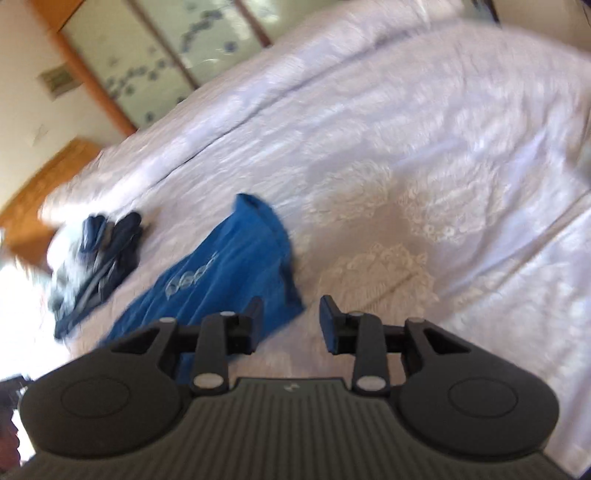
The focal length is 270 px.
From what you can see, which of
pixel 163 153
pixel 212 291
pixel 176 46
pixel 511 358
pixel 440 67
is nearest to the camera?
pixel 511 358

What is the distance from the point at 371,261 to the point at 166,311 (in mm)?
193

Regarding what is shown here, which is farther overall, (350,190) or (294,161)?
(294,161)

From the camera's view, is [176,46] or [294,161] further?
[176,46]

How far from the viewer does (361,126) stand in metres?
0.338

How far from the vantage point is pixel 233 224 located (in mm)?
307

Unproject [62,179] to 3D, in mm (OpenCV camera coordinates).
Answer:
(-1339, -330, 1175)

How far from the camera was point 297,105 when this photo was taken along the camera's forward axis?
1.742 feet

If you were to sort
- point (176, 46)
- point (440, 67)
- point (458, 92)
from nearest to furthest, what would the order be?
point (458, 92) < point (440, 67) < point (176, 46)

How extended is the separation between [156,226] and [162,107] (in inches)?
73.42

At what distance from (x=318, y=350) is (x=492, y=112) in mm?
295

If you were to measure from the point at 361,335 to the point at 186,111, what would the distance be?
3.590ft

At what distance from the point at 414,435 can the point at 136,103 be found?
2457mm

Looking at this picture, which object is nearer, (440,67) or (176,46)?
(440,67)

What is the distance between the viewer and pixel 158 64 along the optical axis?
5.301ft

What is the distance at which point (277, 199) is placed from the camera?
324 mm

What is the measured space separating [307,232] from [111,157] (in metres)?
1.494

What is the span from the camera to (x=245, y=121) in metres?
0.675

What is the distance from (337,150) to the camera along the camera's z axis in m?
0.328

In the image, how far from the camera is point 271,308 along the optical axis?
208 mm

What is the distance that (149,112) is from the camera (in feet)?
6.144

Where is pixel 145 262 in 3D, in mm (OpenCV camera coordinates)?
(-245, 45, 417)

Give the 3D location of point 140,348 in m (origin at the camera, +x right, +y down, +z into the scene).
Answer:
(-0.047, 0.035, 0.072)
